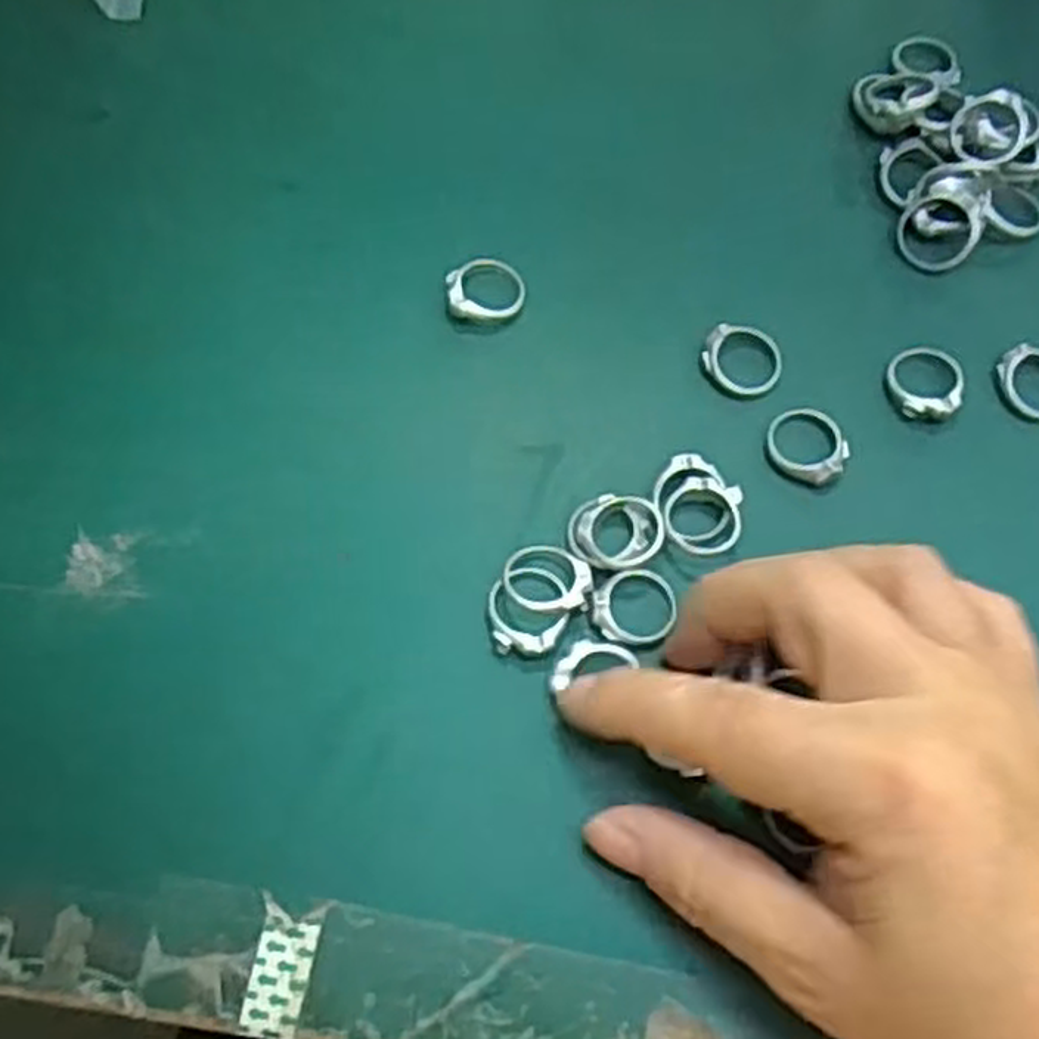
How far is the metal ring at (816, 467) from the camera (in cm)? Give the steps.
Edge pixels: (763, 449), (850, 449)
True span ≈ 2.3 cm
Span in the image = 850 − 763 = 87 px
Focal length ≈ 1100 px
Distance from the camera = focal length × true span ÷ span in the image = 1100 × 2.3 ÷ 87 = 29.1 cm
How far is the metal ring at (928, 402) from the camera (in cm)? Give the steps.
Edge pixels: (884, 384), (964, 384)
True span ≈ 2.2 cm
Span in the image = 964 − 884 = 80 px
Distance from the camera = focal length × true span ÷ span in the image = 1100 × 2.2 ÷ 80 = 30.2 cm
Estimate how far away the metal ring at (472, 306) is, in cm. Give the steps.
Edge pixels: (444, 291), (526, 291)
True span ≈ 2.3 cm
Span in the image = 526 − 444 = 82 px
Distance from the camera = focal length × true span ÷ span in the image = 1100 × 2.3 ÷ 82 = 30.9 cm
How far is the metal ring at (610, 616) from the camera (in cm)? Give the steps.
Edge pixels: (590, 608), (677, 607)
True span ≈ 2.1 cm
Span in the image = √((677 − 590)² + (608 − 607)²) = 87 px
Distance from the camera = focal length × true span ÷ span in the image = 1100 × 2.1 ÷ 87 = 26.6 cm
